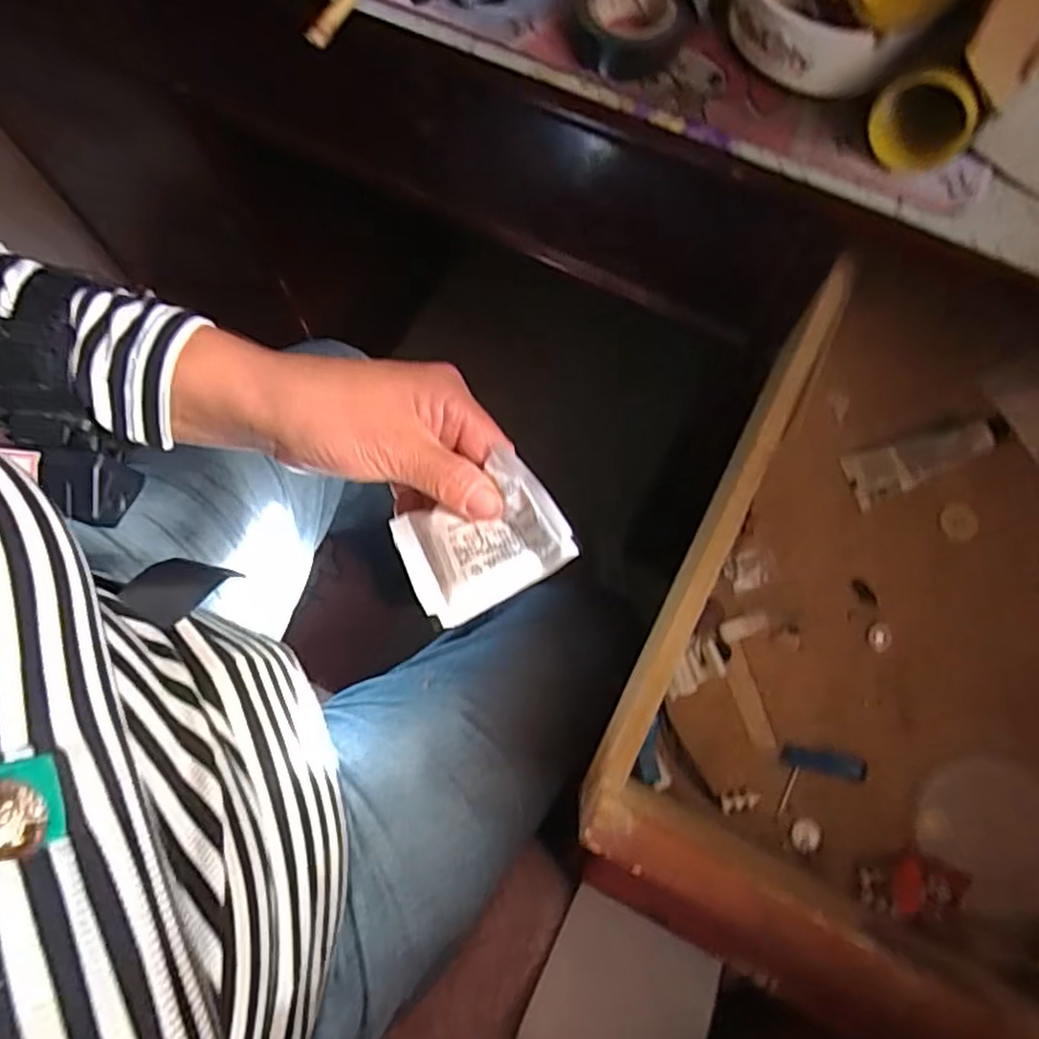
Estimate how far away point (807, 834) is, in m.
0.402
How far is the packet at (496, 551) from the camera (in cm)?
29.3
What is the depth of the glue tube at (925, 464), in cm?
43.8
